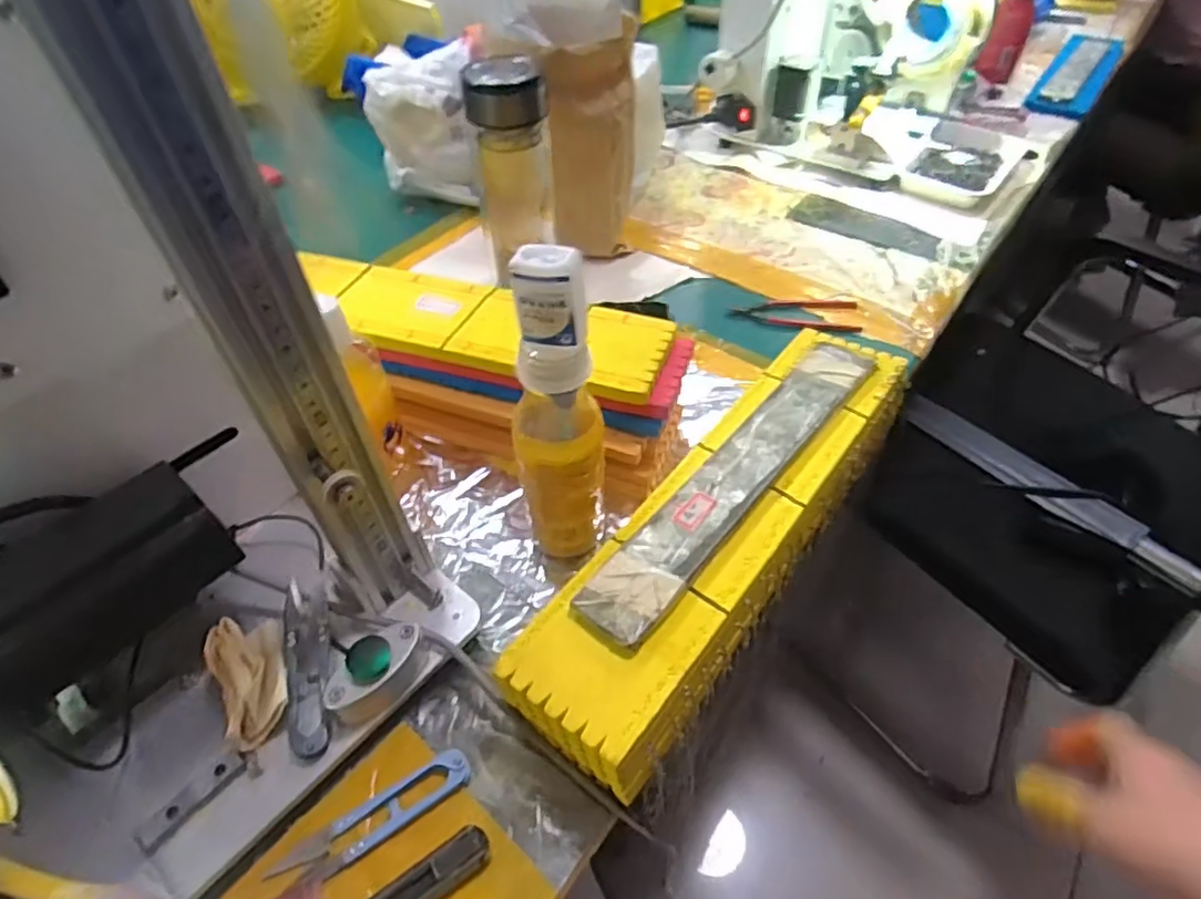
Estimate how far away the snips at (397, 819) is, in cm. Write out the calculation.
Endpoints: (265, 880), (460, 750)
Actual span ≈ 11.7 cm
Span in the image = √((460 - 265)² + (880 - 750)²) = 234 px
Focal length ≈ 670 px
Distance from the camera = focal length · actual span / span in the image = 670 · 11.7 / 234 = 33.5 cm
